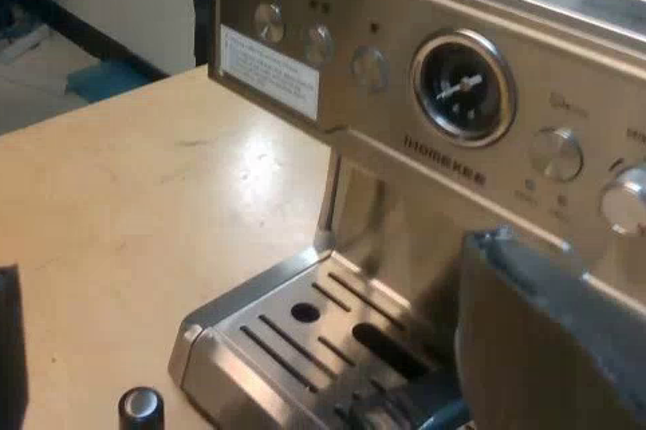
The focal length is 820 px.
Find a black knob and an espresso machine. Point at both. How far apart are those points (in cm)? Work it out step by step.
Black knob: at (141, 403), depth ~ 43.9 cm
Espresso machine: at (429, 4), depth ~ 30.5 cm
Offset across the image ~ 22.9 cm
Depth offset = 43.9 - 30.5 = 13.4 cm
Distance = sqrt(offset across the image**2 + depth offset**2) = sqrt(22.9**2 + 13.4**2) = 26.5 cm
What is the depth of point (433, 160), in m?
0.329
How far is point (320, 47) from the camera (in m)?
0.359
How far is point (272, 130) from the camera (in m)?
0.822
